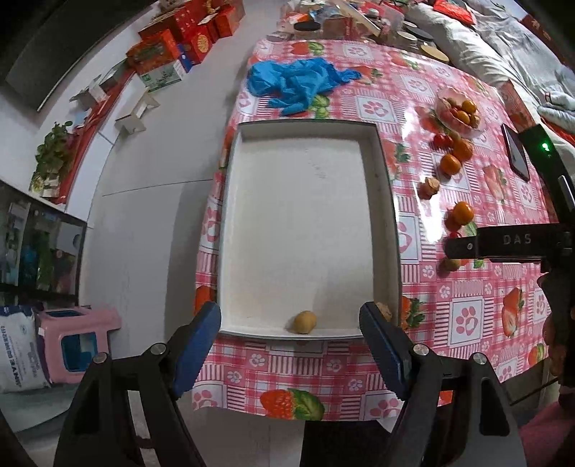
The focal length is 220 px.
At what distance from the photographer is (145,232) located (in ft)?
3.13

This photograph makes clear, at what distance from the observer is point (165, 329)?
32.88 inches

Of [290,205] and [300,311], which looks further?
[290,205]

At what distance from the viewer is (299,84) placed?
1.042 feet

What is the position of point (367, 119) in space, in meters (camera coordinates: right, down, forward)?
(0.135, -0.217, 0.322)

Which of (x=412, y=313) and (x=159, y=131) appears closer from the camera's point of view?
(x=412, y=313)

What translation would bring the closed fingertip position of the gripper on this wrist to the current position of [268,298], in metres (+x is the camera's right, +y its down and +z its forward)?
(-0.025, 0.031, 0.136)

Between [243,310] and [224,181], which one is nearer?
[243,310]

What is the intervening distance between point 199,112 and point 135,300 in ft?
3.70

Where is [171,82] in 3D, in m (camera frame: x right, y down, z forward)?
(-0.927, -1.271, 1.204)

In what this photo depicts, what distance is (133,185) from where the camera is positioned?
1.02 m

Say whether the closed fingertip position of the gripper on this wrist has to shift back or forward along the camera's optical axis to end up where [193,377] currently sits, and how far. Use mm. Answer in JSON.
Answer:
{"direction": "back", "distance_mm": 59}

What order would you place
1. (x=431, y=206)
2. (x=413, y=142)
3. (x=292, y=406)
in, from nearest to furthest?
1. (x=292, y=406)
2. (x=431, y=206)
3. (x=413, y=142)

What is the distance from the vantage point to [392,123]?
31.7cm

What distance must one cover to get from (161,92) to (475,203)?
6.484 feet

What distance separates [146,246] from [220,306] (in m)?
0.94

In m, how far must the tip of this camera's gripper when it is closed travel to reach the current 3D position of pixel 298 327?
0.12

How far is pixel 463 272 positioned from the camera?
0.25 meters

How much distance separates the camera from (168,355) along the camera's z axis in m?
0.07

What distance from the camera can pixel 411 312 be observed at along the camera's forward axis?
249mm

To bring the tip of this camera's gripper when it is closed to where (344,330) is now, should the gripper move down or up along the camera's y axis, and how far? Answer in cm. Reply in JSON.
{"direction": "down", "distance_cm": 6.9}

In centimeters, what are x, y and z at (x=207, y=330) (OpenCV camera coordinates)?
(-3.8, 4.0, 9.3)

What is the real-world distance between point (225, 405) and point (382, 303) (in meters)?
0.25

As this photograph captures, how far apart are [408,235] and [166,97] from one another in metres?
1.78

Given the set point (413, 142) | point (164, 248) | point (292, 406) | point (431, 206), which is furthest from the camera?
point (164, 248)

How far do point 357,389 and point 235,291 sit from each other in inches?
8.04

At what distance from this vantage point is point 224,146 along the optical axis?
29.0 centimetres
